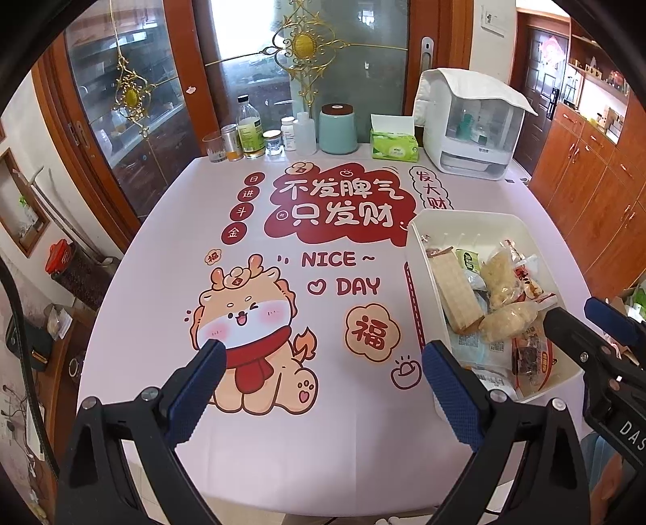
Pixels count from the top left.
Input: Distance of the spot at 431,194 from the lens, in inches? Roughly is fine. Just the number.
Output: 21
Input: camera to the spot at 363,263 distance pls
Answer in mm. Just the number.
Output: 418
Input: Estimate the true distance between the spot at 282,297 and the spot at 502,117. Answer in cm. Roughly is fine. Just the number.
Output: 69
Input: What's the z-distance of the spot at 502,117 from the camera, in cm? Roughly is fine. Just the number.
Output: 42
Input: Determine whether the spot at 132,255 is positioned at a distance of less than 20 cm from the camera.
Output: no
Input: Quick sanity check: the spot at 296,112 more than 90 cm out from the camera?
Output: no
